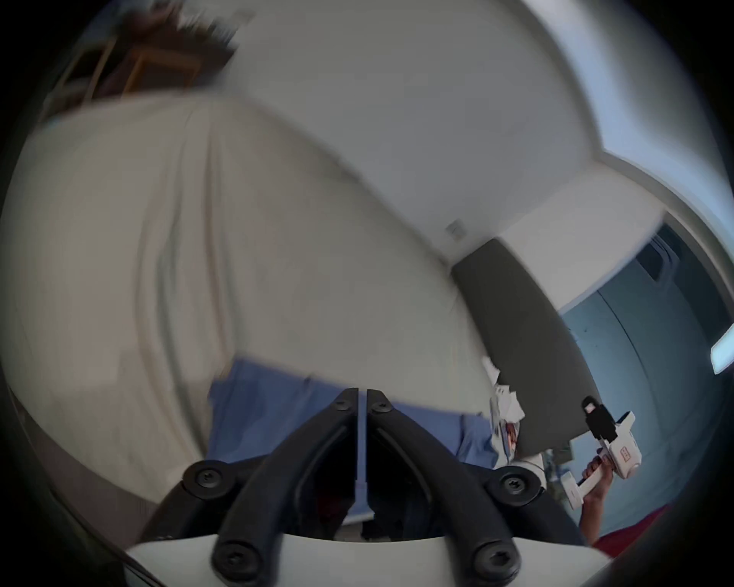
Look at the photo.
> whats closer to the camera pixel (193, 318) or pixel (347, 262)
pixel (193, 318)
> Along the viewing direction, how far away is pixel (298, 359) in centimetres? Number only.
26
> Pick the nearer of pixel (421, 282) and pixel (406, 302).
pixel (406, 302)
